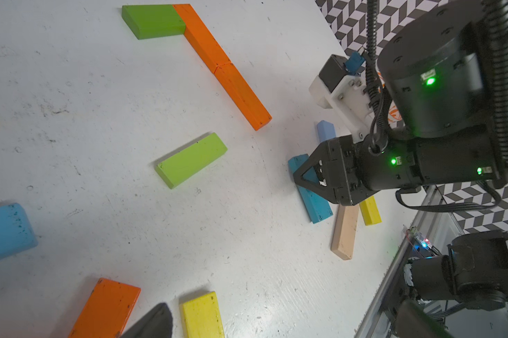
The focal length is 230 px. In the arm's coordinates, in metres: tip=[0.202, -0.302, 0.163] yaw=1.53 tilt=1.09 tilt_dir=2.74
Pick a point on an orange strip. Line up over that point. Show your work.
Orange strip: at (211, 48)
Going straight down, the gripper lands at: (185, 310)
Error right in the image ≈ -0.023 m (measured parallel to the ground, though from here the point appears right of the landing spot)
Error up in the image ≈ 0.286 m
Image right, in the arm's axes = (cos(yaw), sin(yaw)) = (cos(1.53), sin(1.53)) = (0.041, 0.999)
Image up, in the arm's axes = (-sin(yaw), cos(yaw)) = (-0.999, 0.041)
Move = error right * image right + error up * image up = -0.023 * (0.041, 0.999) + 0.286 * (-0.999, 0.041) = (-0.287, -0.011) m
Target = tip + move = (0.202, -0.302) + (-0.287, -0.011) = (-0.085, -0.313) m
Length of the move = sqrt((-0.287)^2 + (-0.011)^2) = 0.287 m
Lined up already (within 0.02 m)? 0.287 >= 0.02, so no
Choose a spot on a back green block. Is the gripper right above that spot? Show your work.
Back green block: at (152, 20)
Going straight down, the gripper lands at: (185, 310)
Error right in the image ≈ -0.092 m
Error up in the image ≈ 0.278 m
Image right, in the arm's axes = (cos(yaw), sin(yaw)) = (cos(1.53), sin(1.53)) = (0.041, 0.999)
Image up, in the arm's axes = (-sin(yaw), cos(yaw)) = (-0.999, 0.041)
Move = error right * image right + error up * image up = -0.092 * (0.041, 0.999) + 0.278 * (-0.999, 0.041) = (-0.281, -0.081) m
Target = tip + move = (0.202, -0.302) + (-0.281, -0.081) = (-0.079, -0.383) m
Length of the move = sqrt((-0.281)^2 + (-0.081)^2) = 0.292 m
Lined up (within 0.02 m)? 0.292 >= 0.02, so no
